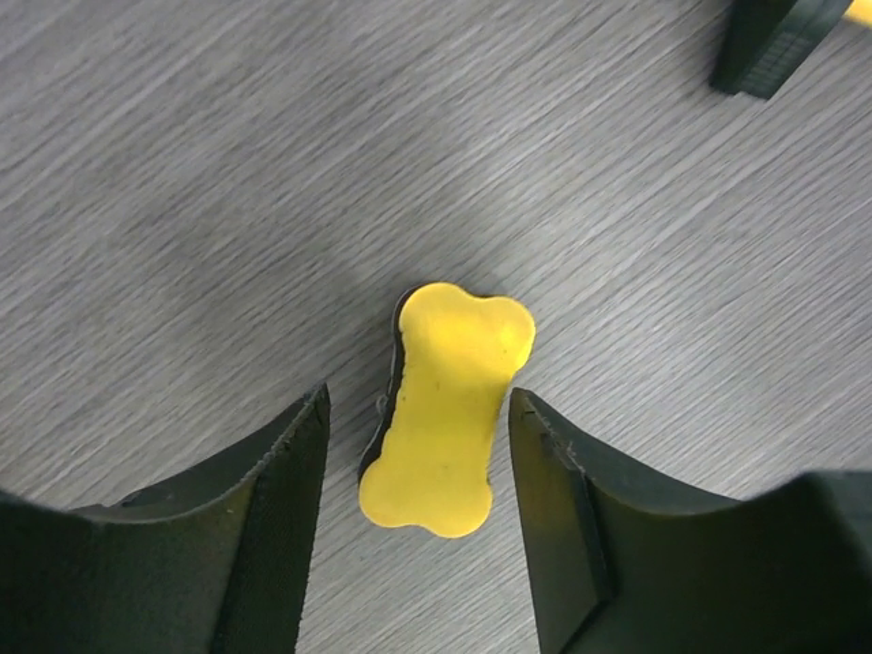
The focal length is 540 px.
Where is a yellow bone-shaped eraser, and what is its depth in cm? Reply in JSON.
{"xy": [450, 409], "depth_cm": 14.8}
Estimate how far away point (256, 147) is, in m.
0.15
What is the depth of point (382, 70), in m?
0.15
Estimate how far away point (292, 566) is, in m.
0.10
